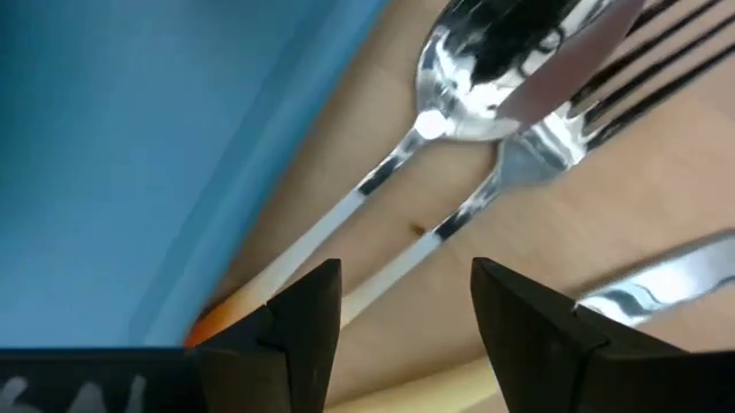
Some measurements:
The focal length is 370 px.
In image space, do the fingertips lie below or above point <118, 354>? above
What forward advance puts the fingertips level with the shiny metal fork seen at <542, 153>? 1.4 cm
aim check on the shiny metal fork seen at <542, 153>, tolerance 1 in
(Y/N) N
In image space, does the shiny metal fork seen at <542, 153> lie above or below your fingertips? above
